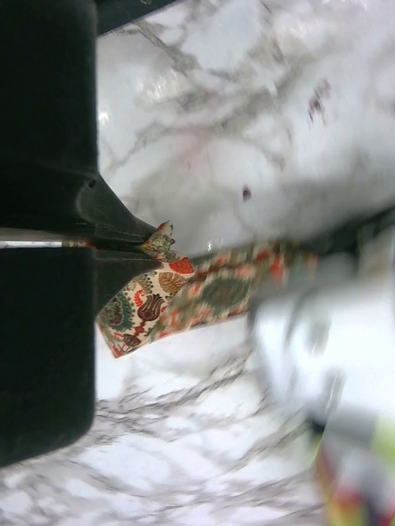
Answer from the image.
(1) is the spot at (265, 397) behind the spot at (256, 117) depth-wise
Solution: Yep.
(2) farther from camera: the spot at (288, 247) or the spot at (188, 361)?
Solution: The spot at (188, 361).
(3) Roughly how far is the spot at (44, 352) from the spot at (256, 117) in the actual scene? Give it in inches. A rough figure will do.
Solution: About 10 in.
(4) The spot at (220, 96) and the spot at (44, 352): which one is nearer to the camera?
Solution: The spot at (44, 352).
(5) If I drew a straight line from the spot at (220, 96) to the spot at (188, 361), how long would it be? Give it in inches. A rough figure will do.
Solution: About 9 in.
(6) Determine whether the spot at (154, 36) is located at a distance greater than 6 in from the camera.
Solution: Yep.
